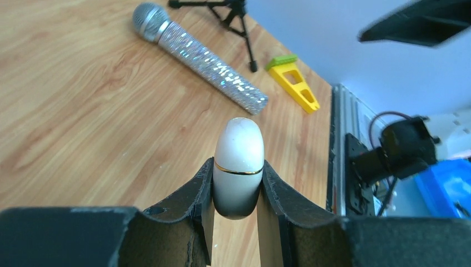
Measured end to end, the white earbud is approximately 1.8 inches.
The real-world width of the white earbud is close to 0.8 inches.
